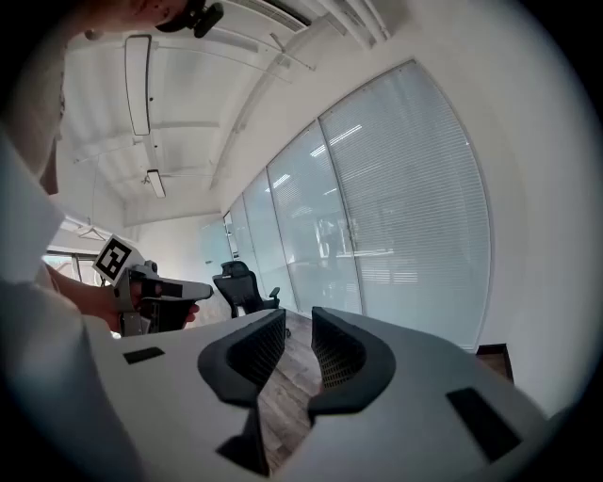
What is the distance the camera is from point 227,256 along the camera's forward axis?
4.341 m

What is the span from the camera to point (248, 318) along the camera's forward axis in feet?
0.279

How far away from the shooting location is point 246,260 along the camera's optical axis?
11.421 feet

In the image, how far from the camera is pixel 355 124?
3.404ft

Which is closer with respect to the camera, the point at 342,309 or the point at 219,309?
the point at 342,309

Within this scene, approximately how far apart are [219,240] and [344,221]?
4.245 m

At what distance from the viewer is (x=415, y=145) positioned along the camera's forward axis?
757mm

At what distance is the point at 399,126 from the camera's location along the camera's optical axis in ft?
2.612

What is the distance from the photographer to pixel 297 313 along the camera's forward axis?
222.9 centimetres

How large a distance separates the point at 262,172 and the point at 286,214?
0.937 metres

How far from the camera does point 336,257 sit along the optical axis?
147.8cm

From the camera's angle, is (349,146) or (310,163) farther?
(310,163)

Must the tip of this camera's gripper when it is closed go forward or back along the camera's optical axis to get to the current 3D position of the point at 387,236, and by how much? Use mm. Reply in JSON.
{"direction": "forward", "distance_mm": 968}

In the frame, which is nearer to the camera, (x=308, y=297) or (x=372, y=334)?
(x=372, y=334)

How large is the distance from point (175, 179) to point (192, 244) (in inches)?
77.74

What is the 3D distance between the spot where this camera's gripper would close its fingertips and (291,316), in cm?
239.6

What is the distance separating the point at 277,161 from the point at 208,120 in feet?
5.859

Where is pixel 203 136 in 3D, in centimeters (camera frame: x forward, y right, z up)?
(222.9, -200.0, 212.1)

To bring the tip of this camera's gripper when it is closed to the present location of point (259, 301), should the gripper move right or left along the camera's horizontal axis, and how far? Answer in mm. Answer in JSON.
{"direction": "left", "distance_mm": 442}

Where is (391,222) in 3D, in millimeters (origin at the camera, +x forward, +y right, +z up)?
(1032, 732, 127)

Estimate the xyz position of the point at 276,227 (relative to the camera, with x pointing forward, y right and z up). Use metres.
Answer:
(2.201, -0.379, 0.173)

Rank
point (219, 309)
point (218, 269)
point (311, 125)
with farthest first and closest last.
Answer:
point (218, 269), point (219, 309), point (311, 125)

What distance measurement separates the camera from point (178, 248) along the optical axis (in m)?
3.490

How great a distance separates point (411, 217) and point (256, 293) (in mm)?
1573

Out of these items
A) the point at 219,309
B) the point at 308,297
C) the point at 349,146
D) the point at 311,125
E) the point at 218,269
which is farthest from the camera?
the point at 218,269

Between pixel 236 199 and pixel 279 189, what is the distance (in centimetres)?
180.4

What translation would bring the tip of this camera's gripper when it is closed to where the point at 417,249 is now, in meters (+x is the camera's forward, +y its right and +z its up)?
(0.801, 0.901, -0.028)
